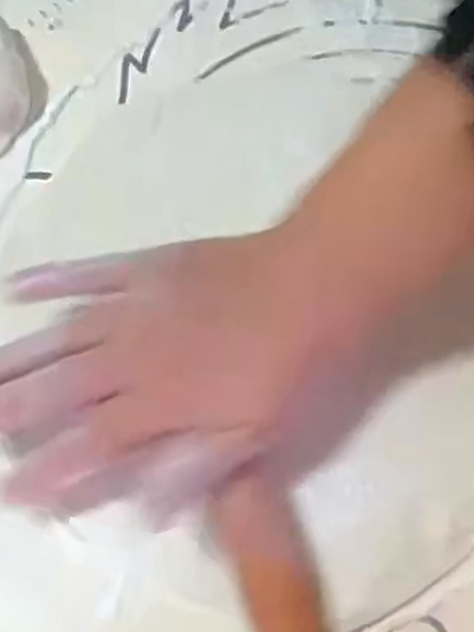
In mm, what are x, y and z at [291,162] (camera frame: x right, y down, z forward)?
(27, -76, 383)

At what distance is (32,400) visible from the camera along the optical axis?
0.309 metres

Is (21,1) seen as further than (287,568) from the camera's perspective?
Yes

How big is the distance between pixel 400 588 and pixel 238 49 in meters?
0.269

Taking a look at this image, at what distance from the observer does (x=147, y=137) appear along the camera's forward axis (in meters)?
0.387

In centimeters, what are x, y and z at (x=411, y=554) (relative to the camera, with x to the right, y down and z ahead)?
(7.0, 9.6, 32.7)

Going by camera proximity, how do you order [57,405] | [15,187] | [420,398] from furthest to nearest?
[15,187], [420,398], [57,405]

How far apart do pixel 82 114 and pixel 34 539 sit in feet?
0.677

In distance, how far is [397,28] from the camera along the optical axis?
0.411 metres

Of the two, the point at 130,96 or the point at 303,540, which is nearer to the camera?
the point at 303,540

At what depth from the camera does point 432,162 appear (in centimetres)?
28.8

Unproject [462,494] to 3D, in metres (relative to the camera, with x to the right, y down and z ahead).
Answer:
(0.094, 0.073, 0.336)

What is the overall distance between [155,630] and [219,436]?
0.289ft

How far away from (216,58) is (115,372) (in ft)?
0.615

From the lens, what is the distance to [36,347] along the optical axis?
1.034ft

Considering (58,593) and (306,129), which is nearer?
(58,593)

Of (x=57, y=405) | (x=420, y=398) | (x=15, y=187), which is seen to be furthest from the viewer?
(x=15, y=187)

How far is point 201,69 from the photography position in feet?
1.307

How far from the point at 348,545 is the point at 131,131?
219 mm

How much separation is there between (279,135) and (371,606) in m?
0.218

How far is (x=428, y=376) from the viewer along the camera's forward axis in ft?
1.142

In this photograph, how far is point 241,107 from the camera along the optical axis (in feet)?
1.291

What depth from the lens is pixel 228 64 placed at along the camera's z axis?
0.399 meters
